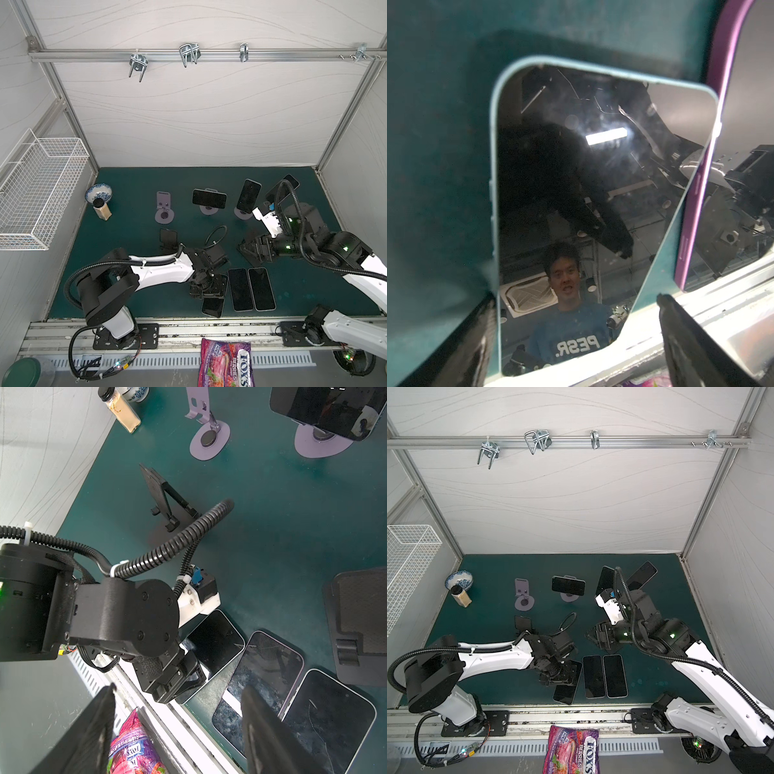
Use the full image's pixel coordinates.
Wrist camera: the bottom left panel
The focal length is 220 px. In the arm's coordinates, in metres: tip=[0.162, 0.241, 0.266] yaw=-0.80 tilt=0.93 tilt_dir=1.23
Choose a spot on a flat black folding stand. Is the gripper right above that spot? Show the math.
Flat black folding stand: at (385, 621)
Going straight down, the gripper lands at: (267, 667)
Error right in the picture ≈ 0.116 m
Error up in the picture ≈ 0.041 m
Picture right, in the arm's axes = (cos(yaw), sin(yaw)) = (cos(-0.80), sin(-0.80)) = (0.697, -0.717)
Picture up, in the arm's axes = (-sin(yaw), cos(yaw)) = (0.717, 0.697)
Move = error right × picture right + error up × picture up = 0.116 × (0.697, -0.717) + 0.041 × (0.717, 0.697) = (0.110, -0.055) m
New position = tip + move = (0.162, 0.241) + (0.110, -0.055) = (0.272, 0.186) m
Distance to move = √(0.110² + (-0.055)²) = 0.123 m
Lined up (within 0.02 m)? 0.123 ≥ 0.02, so no
